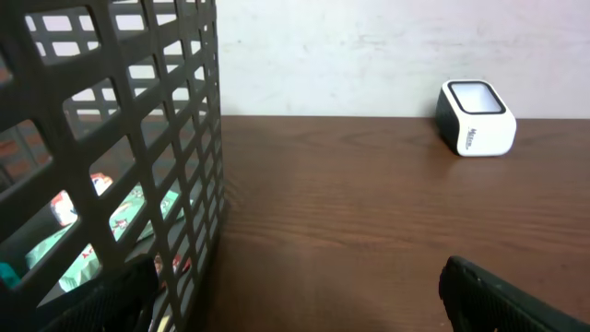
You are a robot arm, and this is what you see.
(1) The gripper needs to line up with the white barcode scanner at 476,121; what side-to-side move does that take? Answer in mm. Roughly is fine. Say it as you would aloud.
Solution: right two hundred sixty-six millimetres
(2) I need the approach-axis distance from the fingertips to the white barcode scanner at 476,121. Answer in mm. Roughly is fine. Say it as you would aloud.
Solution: three hundred fifty-seven millimetres
